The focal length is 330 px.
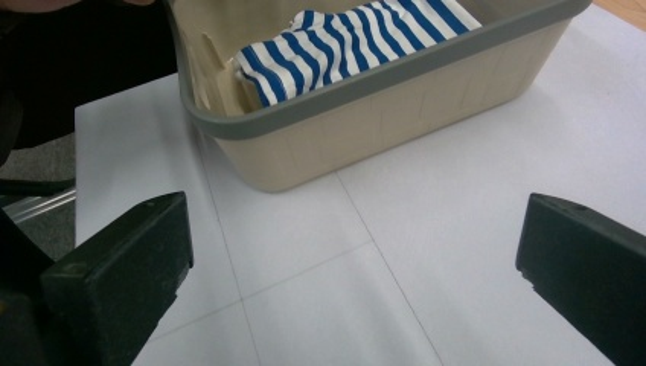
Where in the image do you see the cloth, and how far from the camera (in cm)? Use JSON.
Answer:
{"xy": [351, 38], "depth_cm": 27.8}

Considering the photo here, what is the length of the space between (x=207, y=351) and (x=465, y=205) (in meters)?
0.186

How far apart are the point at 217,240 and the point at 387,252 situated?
118 millimetres

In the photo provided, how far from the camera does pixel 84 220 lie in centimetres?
25.6

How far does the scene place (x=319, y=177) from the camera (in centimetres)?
24.9

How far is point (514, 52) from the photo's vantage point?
0.211 metres

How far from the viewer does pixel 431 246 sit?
21.0cm

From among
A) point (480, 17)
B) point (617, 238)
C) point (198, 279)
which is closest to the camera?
point (617, 238)

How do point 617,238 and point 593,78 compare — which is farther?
point 593,78

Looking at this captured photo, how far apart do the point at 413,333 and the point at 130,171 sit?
25.0cm

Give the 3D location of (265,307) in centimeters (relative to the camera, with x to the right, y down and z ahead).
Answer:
(-3.5, 7.7, 20.4)

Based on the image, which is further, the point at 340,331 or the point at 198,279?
the point at 198,279

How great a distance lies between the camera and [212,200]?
0.251 m

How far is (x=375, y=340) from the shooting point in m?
0.186

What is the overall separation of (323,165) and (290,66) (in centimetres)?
7.7

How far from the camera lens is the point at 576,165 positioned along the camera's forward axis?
22.7 centimetres

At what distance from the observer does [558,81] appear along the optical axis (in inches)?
10.54

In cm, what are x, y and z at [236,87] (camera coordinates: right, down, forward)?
(-7.8, -8.7, 30.3)
